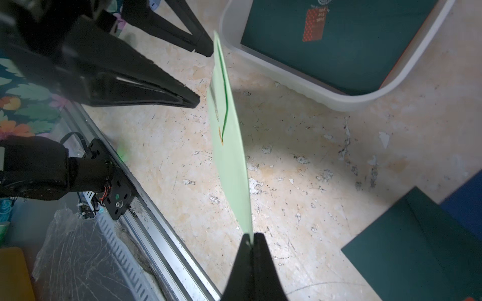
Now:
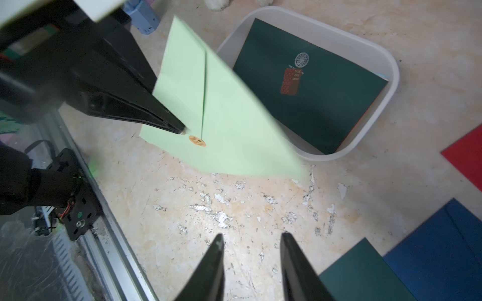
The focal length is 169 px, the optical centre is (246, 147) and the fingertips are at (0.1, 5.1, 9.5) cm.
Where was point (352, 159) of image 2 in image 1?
[394, 103]
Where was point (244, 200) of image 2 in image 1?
[274, 164]
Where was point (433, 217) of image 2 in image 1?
out of view
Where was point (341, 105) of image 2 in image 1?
[379, 38]
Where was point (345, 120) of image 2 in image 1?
[385, 55]
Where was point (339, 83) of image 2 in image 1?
[376, 11]
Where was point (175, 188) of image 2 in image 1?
[201, 162]
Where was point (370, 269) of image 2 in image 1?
[425, 218]
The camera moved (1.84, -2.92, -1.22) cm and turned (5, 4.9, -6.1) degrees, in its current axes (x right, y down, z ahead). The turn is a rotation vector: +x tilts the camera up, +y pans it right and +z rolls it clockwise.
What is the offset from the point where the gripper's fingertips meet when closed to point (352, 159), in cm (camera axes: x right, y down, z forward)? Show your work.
Same point in image 1: (394, 103)
Lens distortion: small, but non-square pixels can throw off triangulation
Depth by eye: about 24.0 cm
Right of the camera = (x - centre x) * depth / focal length = (352 - 246) * 24.0 / 169 = 15.1 cm
Down from the camera = (y - centre y) * depth / focal length = (159 - 147) * 24.0 / 169 = 1.7 cm
Offset = (right, down, depth) - fingertips = (15.1, 1.7, 24.0) - (0.1, 5.1, 9.5) = (15.0, -3.4, 14.5) cm
Between the fingers? no
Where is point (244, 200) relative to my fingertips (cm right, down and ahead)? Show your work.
Same point in image 1: (274, 164)
Lens distortion: small, but non-square pixels can throw off triangulation
Depth by eye: about 26.6 cm
Right of the camera: about -0.2 cm
Down from the camera: about 7.8 cm
Offset = (right, down, depth) - fingertips = (-0.2, 7.8, 26.6) - (0.1, 5.1, 9.5) = (-0.3, 2.7, 17.1) cm
Between the fingers? no
